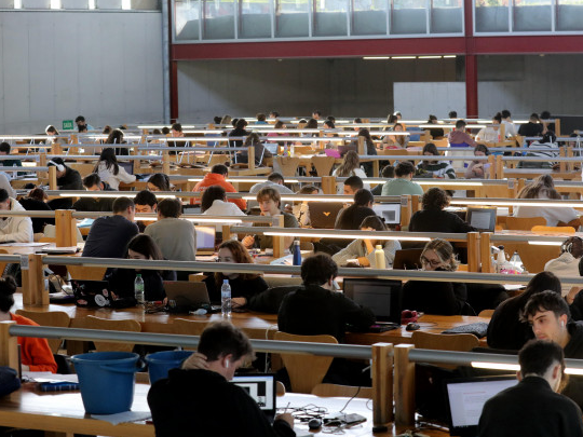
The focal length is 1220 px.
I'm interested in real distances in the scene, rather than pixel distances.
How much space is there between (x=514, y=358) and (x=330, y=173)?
10.9 metres

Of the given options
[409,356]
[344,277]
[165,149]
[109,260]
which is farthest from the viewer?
[165,149]

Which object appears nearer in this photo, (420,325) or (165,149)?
(420,325)

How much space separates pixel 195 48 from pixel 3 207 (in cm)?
1686

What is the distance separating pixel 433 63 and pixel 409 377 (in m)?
24.9

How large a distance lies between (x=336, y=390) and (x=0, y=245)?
5.32 m

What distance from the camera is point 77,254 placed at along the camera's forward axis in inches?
349

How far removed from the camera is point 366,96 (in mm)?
29490

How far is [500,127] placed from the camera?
17.4m

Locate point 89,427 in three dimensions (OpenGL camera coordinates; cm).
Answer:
(-74, -76, -447)

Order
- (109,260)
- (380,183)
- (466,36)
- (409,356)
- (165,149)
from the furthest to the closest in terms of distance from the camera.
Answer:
(466,36)
(165,149)
(380,183)
(109,260)
(409,356)

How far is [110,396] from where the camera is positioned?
4546 mm

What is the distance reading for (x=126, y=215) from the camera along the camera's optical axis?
834cm

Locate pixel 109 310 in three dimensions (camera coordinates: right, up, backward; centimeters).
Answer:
(-103, -52, -693)

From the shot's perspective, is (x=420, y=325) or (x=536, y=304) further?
(x=420, y=325)

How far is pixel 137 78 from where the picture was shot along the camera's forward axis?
26028 mm

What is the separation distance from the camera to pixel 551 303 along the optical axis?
479 centimetres

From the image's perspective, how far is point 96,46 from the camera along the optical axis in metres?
25.0

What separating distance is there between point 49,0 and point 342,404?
20.5 metres

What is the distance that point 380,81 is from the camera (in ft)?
96.0

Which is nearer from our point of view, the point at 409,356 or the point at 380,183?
the point at 409,356

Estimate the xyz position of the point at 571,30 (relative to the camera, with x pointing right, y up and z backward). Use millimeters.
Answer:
(5007, 3358, -21676)

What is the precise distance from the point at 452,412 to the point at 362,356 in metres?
0.36
